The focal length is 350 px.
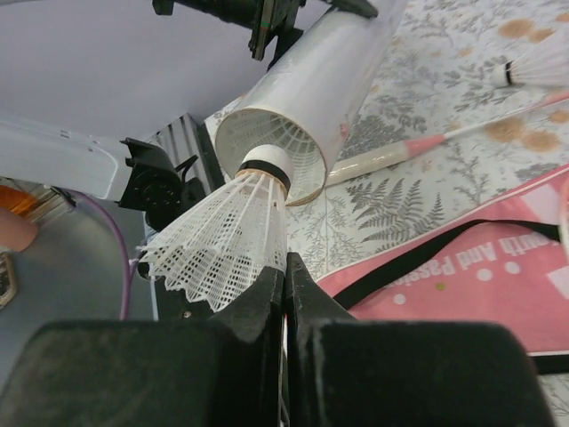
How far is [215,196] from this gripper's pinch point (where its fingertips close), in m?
0.04

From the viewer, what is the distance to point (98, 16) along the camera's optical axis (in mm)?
553

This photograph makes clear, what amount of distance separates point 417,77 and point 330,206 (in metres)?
0.23

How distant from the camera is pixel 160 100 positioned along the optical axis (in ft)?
2.23

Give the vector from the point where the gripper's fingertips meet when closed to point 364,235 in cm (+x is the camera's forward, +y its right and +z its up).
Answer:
(24.9, 9.0, -0.1)

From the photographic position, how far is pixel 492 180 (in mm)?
369

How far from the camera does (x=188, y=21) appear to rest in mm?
601

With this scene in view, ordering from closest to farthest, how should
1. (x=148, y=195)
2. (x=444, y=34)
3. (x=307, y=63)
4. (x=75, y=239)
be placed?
(x=307, y=63)
(x=148, y=195)
(x=444, y=34)
(x=75, y=239)

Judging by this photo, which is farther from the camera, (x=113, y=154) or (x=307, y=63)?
(x=113, y=154)

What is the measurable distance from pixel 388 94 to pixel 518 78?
16.1 centimetres

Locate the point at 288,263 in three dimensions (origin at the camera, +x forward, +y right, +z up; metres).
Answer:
(0.128, 0.000, -0.017)

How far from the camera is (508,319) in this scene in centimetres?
28.4

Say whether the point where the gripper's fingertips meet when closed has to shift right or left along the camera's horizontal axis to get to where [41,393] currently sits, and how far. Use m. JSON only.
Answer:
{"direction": "left", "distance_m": 0.020}

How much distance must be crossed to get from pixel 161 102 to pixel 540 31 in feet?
2.05

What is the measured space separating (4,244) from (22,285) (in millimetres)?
111

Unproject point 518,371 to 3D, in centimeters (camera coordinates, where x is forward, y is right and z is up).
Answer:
(3.1, 2.1, -1.4)

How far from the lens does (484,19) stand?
0.50 metres

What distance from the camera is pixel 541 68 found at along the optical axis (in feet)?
1.25

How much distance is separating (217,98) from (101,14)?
23.8cm

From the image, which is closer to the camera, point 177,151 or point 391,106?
point 391,106

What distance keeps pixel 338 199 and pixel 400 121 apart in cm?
14.0

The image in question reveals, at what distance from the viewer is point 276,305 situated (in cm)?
9.0

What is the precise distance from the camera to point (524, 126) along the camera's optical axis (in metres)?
0.39

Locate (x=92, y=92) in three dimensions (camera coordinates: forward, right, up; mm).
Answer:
(629, -356, 228)

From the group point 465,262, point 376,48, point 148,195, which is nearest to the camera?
point 376,48

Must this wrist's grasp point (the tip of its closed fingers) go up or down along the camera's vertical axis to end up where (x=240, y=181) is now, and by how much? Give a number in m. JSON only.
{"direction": "up", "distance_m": 0.035}

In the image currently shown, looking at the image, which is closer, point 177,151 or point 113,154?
point 113,154
